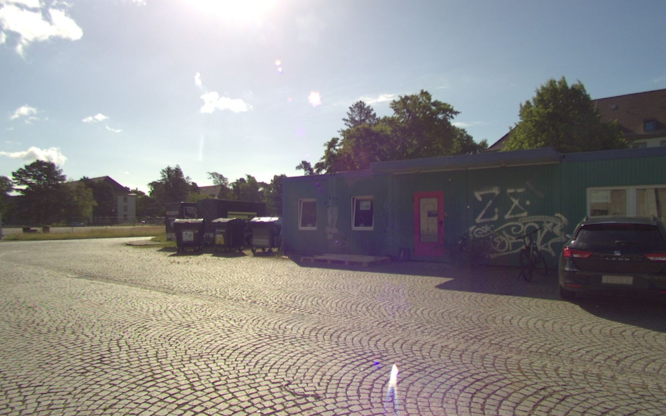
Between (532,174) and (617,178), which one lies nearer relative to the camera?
(617,178)

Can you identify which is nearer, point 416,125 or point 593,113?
point 593,113

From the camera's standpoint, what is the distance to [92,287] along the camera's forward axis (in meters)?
10.2

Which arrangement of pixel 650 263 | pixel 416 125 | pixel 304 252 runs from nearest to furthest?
pixel 650 263 → pixel 304 252 → pixel 416 125

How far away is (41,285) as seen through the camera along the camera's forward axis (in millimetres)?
10456

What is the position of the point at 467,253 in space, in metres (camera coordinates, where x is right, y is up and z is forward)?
(3.80, -1.24, 12.07)

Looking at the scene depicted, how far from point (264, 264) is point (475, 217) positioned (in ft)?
23.1

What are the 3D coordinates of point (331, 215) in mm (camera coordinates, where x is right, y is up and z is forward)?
(-62, -255, 15450)

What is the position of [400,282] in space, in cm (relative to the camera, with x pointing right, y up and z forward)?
(157, -170, 999)

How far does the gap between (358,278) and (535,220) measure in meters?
5.09

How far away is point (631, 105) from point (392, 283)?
6947cm

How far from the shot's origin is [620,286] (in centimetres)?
631

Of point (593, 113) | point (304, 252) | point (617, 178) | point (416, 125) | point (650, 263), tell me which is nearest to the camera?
point (650, 263)

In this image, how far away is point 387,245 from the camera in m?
14.1

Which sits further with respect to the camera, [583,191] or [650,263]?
[583,191]

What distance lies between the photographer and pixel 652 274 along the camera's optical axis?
619cm

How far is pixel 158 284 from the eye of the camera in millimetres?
10634

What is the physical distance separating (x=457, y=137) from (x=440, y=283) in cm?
3301

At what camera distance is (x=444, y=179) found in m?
13.0

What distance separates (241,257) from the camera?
58.2 ft

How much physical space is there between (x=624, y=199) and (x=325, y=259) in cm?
913

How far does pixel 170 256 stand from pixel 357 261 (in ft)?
31.3

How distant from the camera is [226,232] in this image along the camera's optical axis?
17772 millimetres
